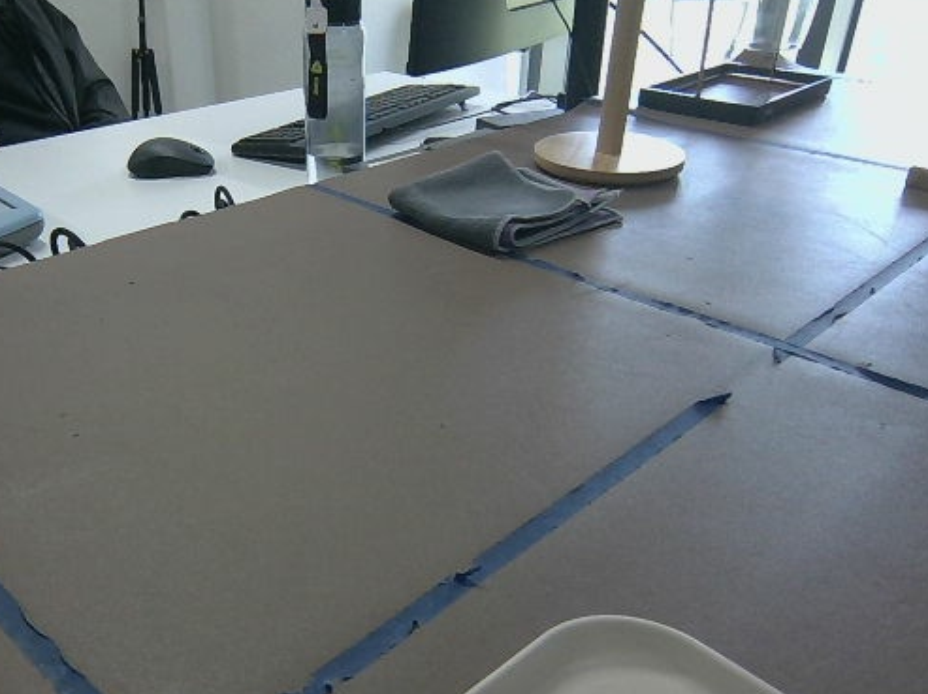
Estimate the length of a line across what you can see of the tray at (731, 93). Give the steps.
Physical size ≈ 16.2 cm
Edge pixels: (657, 84), (808, 102)
Size in the image = √((808 − 657)² + (102 − 84)²) = 152 px
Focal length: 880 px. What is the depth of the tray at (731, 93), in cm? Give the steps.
Depth = focal length × physical size / size in the image = 880 × 16.2 / 152 = 93.8 cm
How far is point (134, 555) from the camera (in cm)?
33.3
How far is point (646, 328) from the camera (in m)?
0.494
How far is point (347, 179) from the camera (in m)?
0.744
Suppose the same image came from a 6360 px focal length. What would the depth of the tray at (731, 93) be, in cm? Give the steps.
Depth = focal length × physical size / size in the image = 6360 × 16.2 / 152 = 677.8 cm
